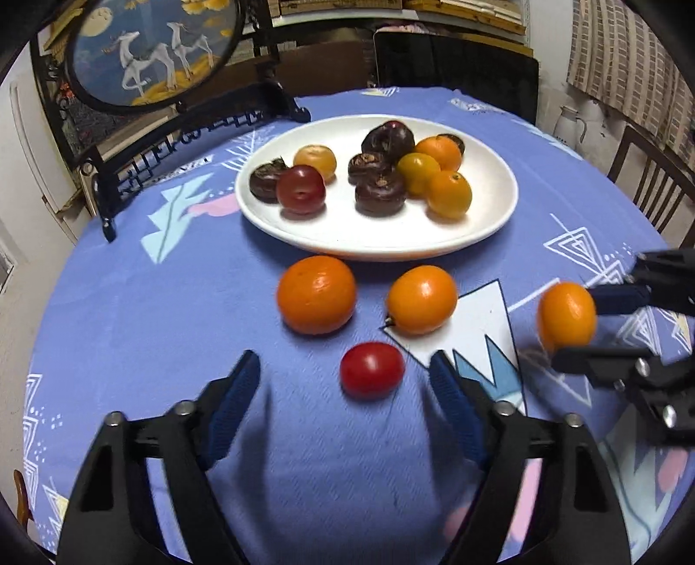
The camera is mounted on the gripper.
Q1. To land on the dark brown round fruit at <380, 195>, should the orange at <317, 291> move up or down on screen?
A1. Up.

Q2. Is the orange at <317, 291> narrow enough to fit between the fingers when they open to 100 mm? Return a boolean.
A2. True

